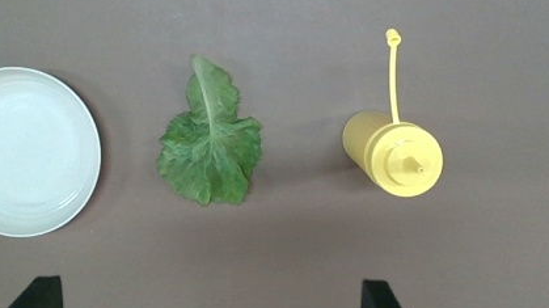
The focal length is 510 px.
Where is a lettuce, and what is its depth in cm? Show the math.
Location: (208, 143)
Edges: (190, 200), (235, 85)
Size in the image = sqrt((235 - 190)**2 + (200 - 85)**2) = 123 px
True size ~ 14.5 cm
Depth = focal length * true size / size in the image = 510 * 14.5 / 123 = 60.1 cm
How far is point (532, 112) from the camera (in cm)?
58.4
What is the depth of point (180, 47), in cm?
59.1
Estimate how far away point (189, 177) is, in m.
0.591
